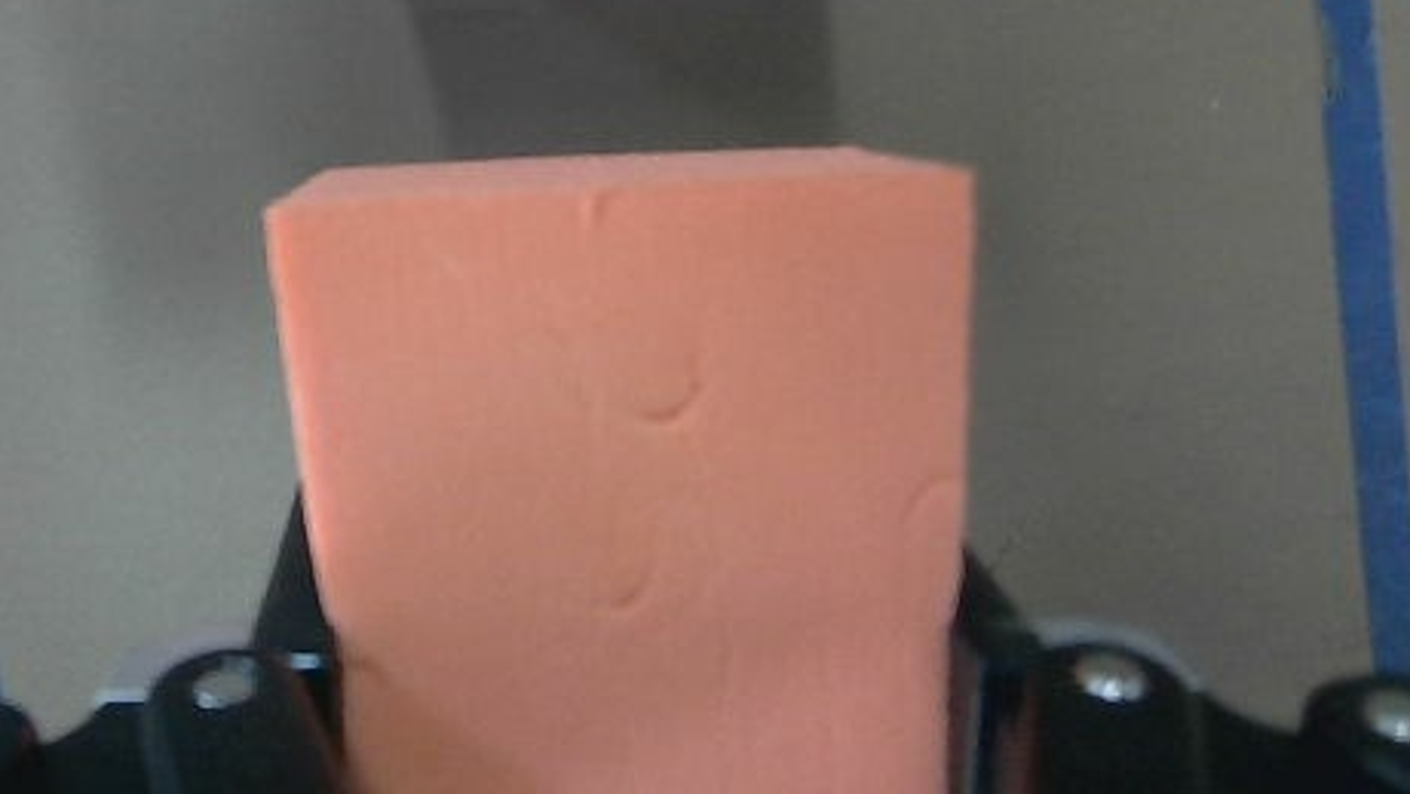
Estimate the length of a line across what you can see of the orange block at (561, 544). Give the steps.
True span ≈ 5.6 cm
Opposite edges: (314, 556), (960, 525)
Apparent span = √((960 - 314)² + (556 - 525)²) = 647 px
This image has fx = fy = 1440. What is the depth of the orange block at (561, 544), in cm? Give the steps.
Depth = focal length × true span / apparent span = 1440 × 5.6 / 647 = 12.5 cm
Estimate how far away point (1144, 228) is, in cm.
24.8
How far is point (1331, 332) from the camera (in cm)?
25.2
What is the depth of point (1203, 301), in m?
0.250
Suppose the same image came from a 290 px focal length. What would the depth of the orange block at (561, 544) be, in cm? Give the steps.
Depth = focal length × true span / apparent span = 290 × 5.6 / 647 = 2.5 cm
